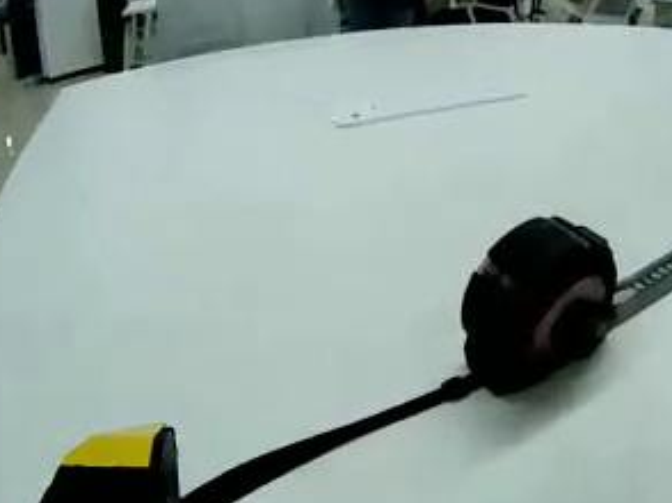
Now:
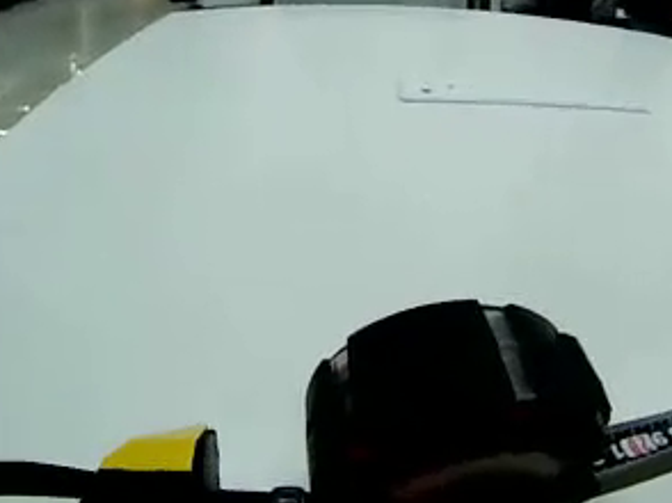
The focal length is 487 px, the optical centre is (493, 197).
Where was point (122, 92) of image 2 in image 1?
[81, 169]
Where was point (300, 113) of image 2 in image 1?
[268, 153]
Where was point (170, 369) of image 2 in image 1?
[311, 355]
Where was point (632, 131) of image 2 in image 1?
[528, 113]
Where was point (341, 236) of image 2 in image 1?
[372, 233]
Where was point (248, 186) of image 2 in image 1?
[271, 217]
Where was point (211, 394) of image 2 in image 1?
[355, 357]
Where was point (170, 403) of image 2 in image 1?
[328, 376]
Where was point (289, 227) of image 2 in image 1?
[328, 237]
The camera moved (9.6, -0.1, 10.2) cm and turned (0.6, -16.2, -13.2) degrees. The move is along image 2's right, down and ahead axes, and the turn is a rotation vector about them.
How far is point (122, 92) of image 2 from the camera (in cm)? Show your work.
Match in image 1: (81, 169)
Lens distortion: too large to triangulate
Depth by eye ≈ 42.2 cm
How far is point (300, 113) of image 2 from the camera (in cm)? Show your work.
Match in image 1: (268, 153)
Lens distortion: too large to triangulate
Depth by eye ≈ 41.4 cm
